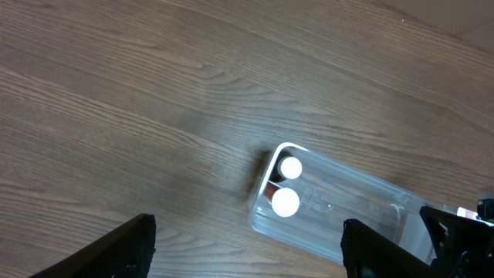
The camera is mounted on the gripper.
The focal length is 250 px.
width of the white round cap at (285, 201)? Write numbers in words.
=> Three centimetres.
